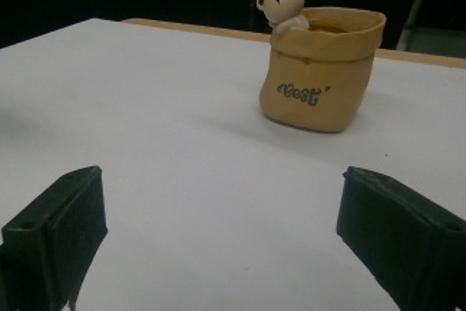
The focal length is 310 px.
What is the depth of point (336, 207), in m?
0.19
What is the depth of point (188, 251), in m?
0.17
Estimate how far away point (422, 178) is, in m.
0.20
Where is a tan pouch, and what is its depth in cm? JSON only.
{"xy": [323, 55], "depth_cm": 21.0}
